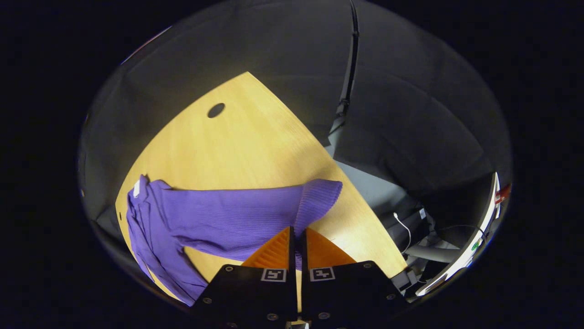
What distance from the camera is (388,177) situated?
0.867 meters

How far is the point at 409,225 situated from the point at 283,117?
644mm

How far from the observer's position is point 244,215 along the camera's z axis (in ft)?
0.649

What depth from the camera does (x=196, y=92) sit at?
320 mm

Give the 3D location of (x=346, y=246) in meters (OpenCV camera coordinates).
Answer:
(0.075, 0.123, 0.169)

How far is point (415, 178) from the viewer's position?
638 millimetres

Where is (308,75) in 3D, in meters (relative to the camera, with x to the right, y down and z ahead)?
(0.053, -0.364, 0.407)

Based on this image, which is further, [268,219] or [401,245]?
[401,245]

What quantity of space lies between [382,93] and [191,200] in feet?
2.314

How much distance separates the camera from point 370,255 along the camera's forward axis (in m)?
0.155

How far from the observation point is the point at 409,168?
626 mm

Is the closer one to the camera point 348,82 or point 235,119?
point 235,119

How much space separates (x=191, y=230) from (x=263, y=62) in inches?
20.13

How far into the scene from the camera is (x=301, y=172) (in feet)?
0.695

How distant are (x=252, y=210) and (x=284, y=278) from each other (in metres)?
0.151

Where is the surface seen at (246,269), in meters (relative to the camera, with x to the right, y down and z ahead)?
(-0.028, 0.068, 0.064)

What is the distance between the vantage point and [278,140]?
9.18 inches

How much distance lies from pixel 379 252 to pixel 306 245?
5.60 inches

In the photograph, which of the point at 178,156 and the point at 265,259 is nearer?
the point at 265,259

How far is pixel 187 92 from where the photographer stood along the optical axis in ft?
0.967

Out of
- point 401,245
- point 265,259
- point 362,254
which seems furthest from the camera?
point 401,245

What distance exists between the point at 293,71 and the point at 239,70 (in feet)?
0.570

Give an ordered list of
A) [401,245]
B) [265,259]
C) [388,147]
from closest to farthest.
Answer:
1. [265,259]
2. [401,245]
3. [388,147]
